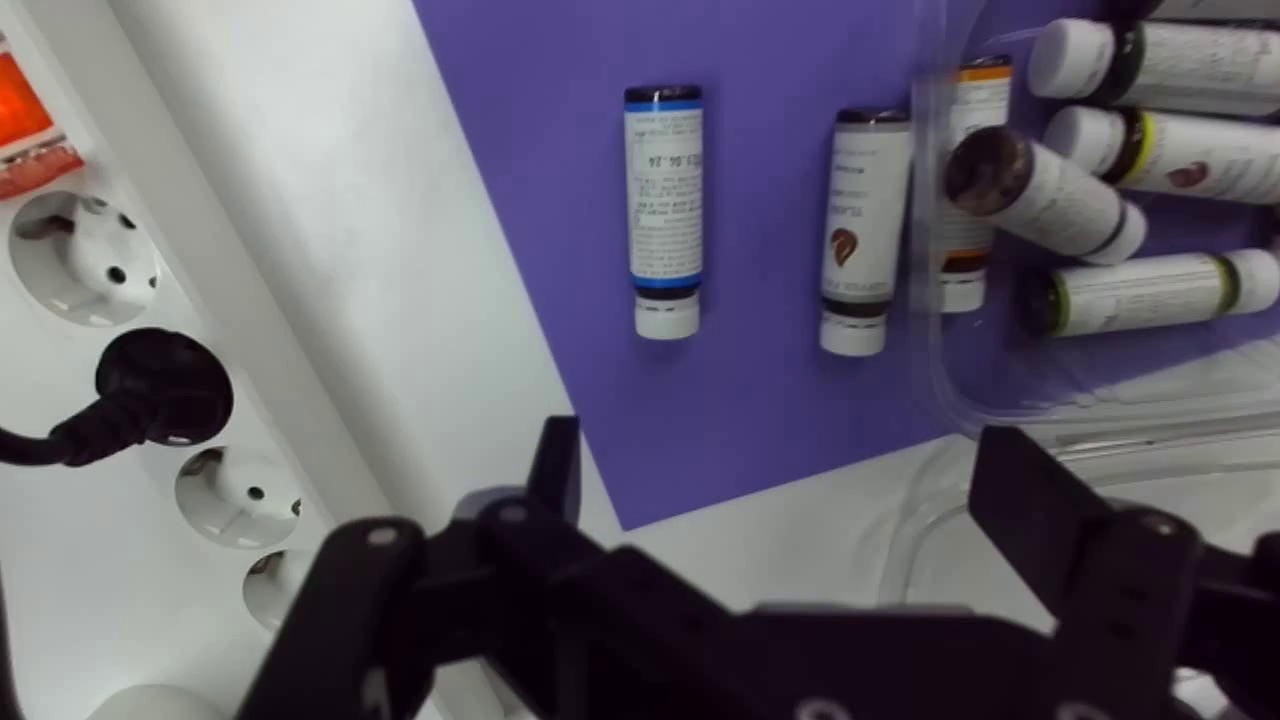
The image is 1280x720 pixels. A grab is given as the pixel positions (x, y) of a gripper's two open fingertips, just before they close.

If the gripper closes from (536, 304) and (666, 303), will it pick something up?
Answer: No

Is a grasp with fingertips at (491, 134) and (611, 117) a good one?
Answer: No

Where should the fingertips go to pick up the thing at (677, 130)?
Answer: [[595, 219], [730, 213]]

